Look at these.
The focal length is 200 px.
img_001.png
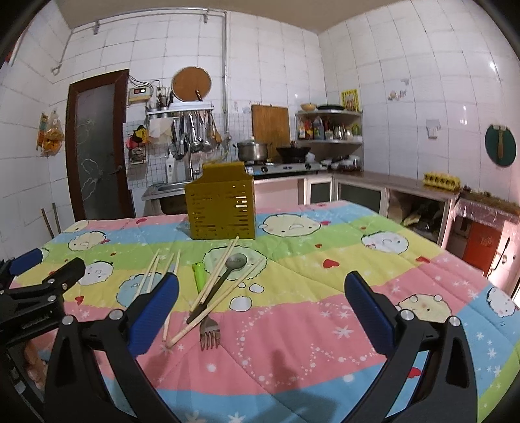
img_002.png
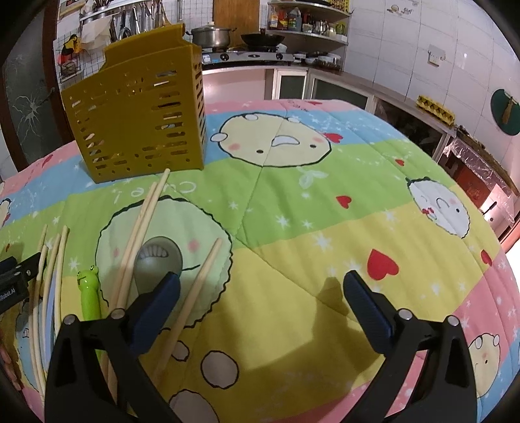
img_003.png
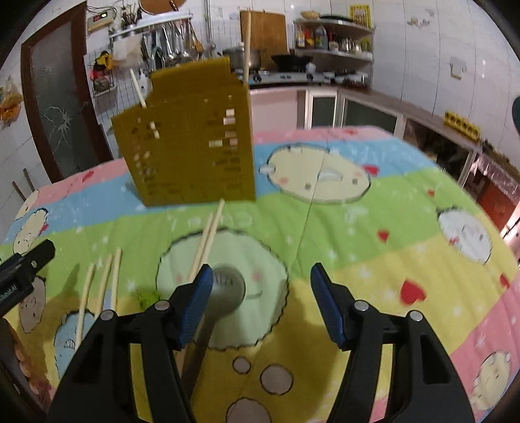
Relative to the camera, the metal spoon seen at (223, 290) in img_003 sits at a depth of 148 millimeters.
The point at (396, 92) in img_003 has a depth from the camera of 1222 millimeters.
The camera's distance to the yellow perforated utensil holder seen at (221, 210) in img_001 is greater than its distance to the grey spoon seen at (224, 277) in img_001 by 138 millimeters.
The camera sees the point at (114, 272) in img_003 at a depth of 153 millimeters.
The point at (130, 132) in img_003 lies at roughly 167 millimeters from the camera.
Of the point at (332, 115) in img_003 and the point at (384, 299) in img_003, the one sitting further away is the point at (332, 115) in img_003.
